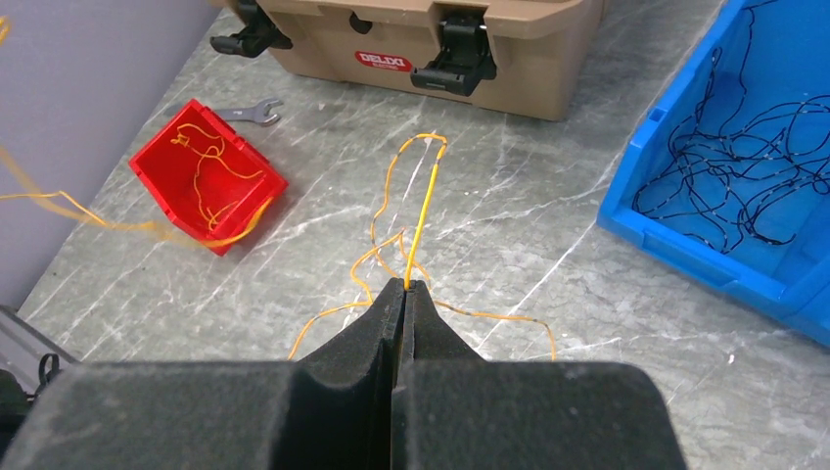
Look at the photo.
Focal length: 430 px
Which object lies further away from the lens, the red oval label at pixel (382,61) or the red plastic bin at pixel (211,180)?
The more distant is the red plastic bin.
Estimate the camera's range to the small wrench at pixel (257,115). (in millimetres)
It's about 613 mm away.
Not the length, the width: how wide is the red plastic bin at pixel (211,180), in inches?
4.9 in wide.
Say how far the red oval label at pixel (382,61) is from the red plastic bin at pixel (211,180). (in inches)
My estimate is 11.7 in.
